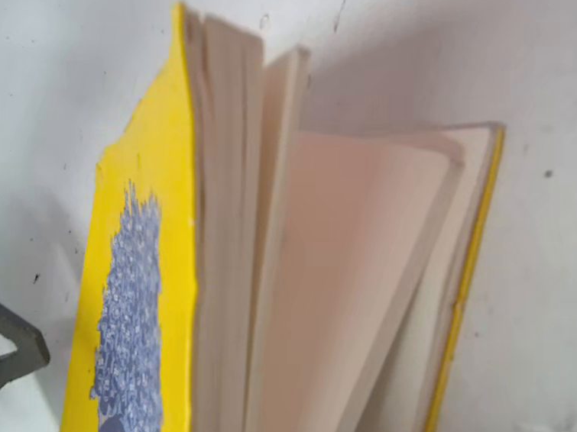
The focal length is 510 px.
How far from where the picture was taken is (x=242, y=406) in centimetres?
8.4

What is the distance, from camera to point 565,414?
3.29 inches

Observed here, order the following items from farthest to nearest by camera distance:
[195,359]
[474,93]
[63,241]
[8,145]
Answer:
[8,145] → [63,241] → [474,93] → [195,359]

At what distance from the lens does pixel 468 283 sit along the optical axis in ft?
0.318

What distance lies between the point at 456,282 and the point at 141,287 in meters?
0.060

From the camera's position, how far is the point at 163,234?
0.323 ft

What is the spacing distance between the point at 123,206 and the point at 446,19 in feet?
0.250

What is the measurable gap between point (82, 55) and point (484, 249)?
230 millimetres

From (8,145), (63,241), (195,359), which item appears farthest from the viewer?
(8,145)

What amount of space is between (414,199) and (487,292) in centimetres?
1.9

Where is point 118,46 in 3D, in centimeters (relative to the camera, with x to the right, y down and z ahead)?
(-7.6, -6.9, 23.3)

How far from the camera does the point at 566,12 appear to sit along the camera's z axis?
0.330 ft

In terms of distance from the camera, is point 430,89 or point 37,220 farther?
point 37,220

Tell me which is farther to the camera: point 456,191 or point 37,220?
point 37,220

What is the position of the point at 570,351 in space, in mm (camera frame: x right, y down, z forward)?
(41, 20, 86)

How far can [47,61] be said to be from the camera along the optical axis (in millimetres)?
304

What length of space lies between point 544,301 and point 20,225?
286 mm

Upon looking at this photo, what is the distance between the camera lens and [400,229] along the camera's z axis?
0.101 meters

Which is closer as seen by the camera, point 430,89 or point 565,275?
point 565,275

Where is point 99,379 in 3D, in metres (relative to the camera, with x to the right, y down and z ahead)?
(-0.052, 0.042, 0.132)

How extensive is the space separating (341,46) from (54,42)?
0.230 metres

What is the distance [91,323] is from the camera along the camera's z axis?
0.145 metres

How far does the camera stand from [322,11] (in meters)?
0.142
